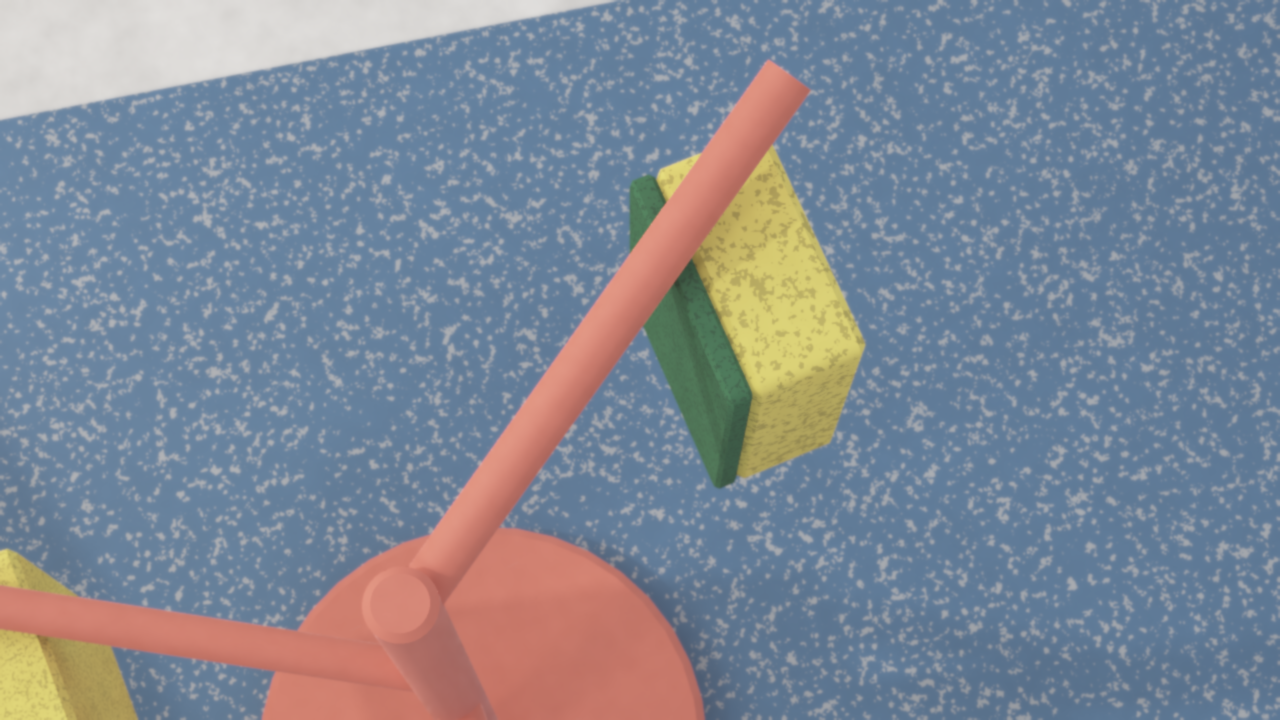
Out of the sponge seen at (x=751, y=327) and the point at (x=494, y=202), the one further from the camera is the point at (x=494, y=202).
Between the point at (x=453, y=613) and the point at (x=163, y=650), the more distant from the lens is the point at (x=453, y=613).
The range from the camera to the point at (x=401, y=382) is 85 cm.
